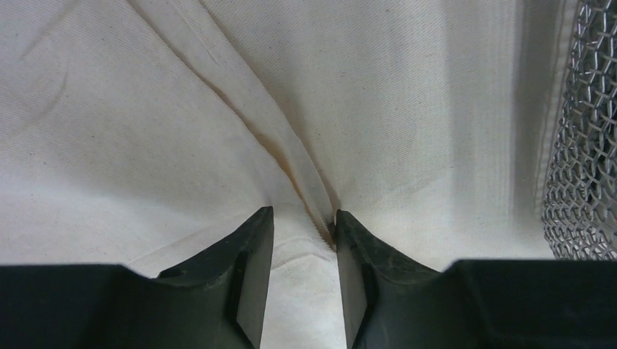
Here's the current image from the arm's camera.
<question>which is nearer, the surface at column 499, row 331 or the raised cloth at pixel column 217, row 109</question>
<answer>The surface at column 499, row 331.</answer>
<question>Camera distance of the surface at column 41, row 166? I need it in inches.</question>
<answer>6.1 inches.</answer>
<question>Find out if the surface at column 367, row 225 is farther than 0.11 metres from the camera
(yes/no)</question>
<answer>Yes.</answer>
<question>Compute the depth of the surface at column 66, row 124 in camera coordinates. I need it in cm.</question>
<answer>13.7 centimetres.</answer>
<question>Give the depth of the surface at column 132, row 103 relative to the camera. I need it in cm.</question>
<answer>12.8 centimetres.</answer>
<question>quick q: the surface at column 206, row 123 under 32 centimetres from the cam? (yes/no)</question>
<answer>Yes.</answer>
